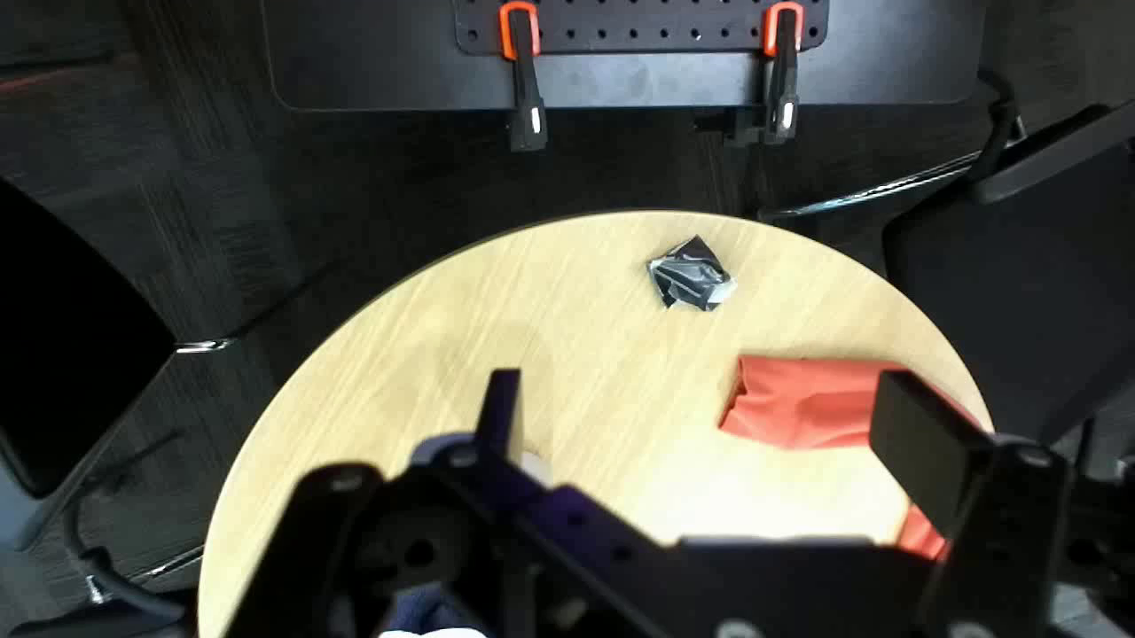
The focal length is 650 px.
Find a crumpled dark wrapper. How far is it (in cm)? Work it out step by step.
Location: (692, 277)
Opposite edges: (673, 248), (710, 310)
Size in pixels = sqrt((710 - 673)^2 + (310 - 248)^2) = 72 px
True size ≈ 6.9 cm
Depth = focal length * true size / size in pixels = 650 * 6.9 / 72 = 62.3 cm
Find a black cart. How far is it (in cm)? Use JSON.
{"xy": [381, 66], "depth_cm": 54.3}
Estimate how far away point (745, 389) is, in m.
0.677
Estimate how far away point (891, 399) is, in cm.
15.1
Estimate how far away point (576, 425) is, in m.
0.661
